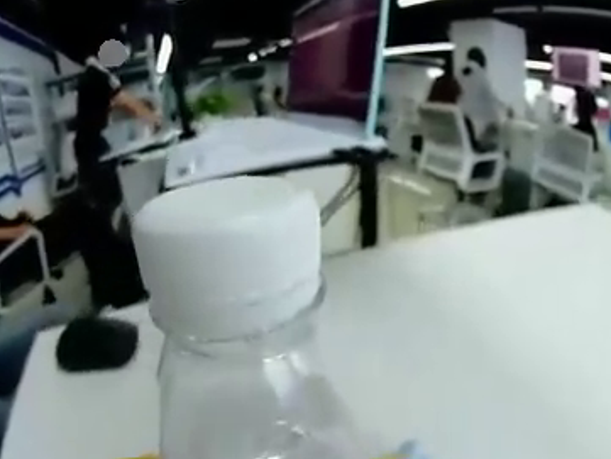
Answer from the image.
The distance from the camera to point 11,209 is 2.348 m.
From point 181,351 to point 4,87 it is 3.876 m.
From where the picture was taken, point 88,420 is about 0.226 m away.
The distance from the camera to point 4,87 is 2.336 m.
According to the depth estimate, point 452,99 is 2.257 m from the camera.
